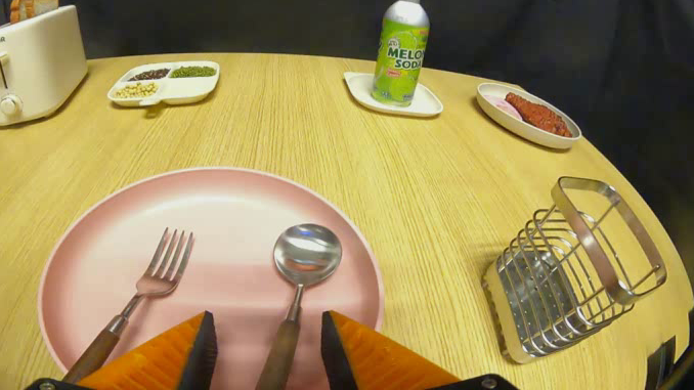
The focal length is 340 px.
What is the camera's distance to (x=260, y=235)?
21.7 cm

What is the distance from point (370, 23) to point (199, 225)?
62.1cm

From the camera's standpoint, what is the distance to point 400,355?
10.7 cm

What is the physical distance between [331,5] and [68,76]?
51.9 centimetres

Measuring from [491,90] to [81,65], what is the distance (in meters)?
0.70

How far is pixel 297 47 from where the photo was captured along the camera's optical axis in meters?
0.65

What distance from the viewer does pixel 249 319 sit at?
6.52 inches

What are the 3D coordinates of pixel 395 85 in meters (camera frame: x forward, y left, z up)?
(0.412, -0.069, 0.160)

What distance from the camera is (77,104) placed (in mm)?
338

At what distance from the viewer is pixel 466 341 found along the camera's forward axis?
0.18 metres

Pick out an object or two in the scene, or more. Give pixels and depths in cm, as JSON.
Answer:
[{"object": "oval dish", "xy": [527, 116], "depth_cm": 46.4}, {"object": "divided snack dish", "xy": [166, 83], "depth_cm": 37.9}, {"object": "cream toaster", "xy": [27, 65], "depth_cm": 22.9}, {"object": "fork", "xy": [145, 287], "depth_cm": 15.9}, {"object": "small white tray", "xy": [423, 107], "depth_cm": 44.7}, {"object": "pink plate", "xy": [221, 209], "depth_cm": 22.7}]

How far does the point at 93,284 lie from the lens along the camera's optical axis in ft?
0.49

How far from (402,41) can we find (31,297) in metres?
0.46

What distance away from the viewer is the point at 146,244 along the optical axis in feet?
0.61

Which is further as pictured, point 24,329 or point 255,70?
point 255,70

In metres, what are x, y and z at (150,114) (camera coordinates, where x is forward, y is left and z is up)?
(0.342, 0.231, 0.113)

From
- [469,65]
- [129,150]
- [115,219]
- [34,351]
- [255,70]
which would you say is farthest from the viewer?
[469,65]

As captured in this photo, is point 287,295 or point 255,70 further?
point 255,70
